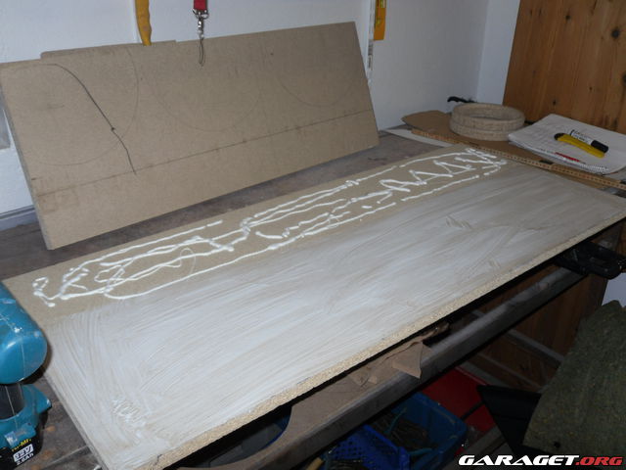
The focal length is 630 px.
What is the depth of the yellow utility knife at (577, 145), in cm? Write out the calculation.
Edges: (555, 134), (605, 155)
Real span across the line of sight ~ 14.1 cm
Span in pixels = sqrt((605 - 555)**2 + (155 - 134)**2) = 54 px
Depth = focal length * real span / span in pixels = 630 * 14.1 / 54 = 164.5 cm
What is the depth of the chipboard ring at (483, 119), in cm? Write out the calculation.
Edges: (449, 118), (524, 124)
Real span across the line of sight ~ 22.1 cm
Span in pixels = sqrt((524 - 449)**2 + (124 - 118)**2) = 75 px
Depth = focal length * real span / span in pixels = 630 * 22.1 / 75 = 185.6 cm
